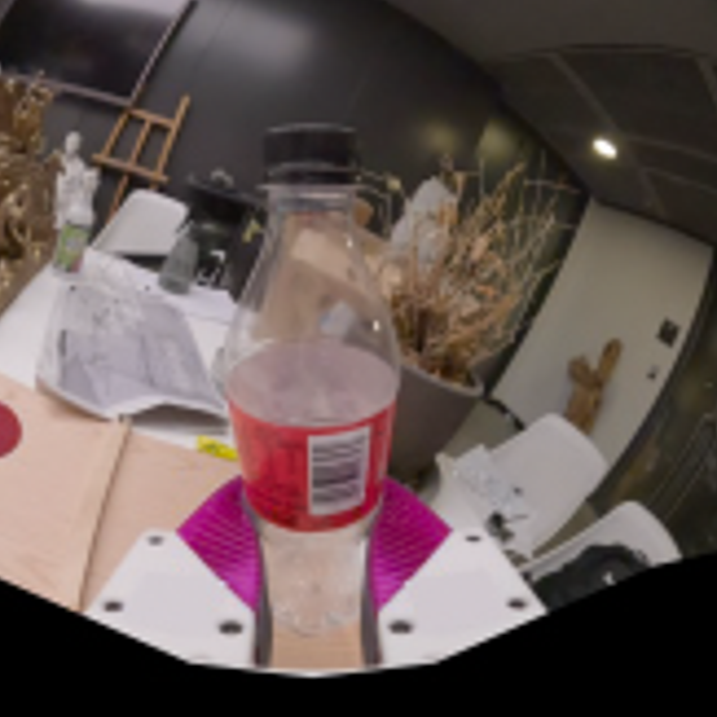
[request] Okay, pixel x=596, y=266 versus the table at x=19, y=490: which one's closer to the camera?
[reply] the table at x=19, y=490
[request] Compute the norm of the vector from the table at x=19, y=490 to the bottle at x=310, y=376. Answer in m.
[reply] ~0.35 meters
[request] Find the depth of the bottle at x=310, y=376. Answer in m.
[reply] ~0.09 meters
